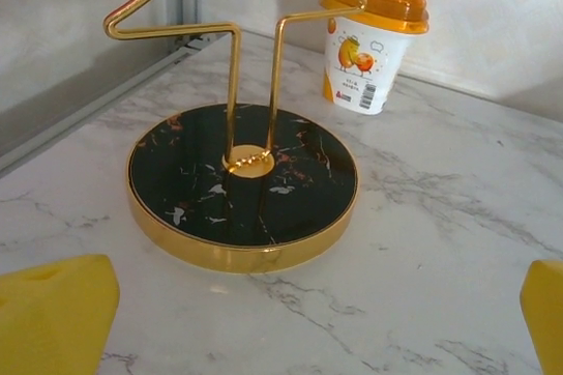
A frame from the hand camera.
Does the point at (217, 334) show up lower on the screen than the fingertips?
yes
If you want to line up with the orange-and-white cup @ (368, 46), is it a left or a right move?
right
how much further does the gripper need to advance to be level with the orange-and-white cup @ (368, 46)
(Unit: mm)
about 279mm
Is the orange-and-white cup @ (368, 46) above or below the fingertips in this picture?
above
